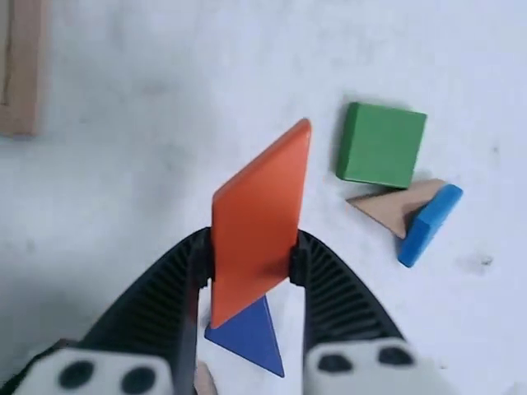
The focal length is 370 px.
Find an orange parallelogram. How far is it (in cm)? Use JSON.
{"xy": [257, 219], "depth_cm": 12.0}
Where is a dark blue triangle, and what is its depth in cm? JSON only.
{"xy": [247, 330], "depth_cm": 21.9}
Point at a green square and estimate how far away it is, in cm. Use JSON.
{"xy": [382, 144], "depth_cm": 19.5}
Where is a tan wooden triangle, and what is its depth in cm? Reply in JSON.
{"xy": [394, 205], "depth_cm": 20.6}
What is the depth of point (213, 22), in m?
0.18
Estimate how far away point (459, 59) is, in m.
0.20
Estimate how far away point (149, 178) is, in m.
0.20
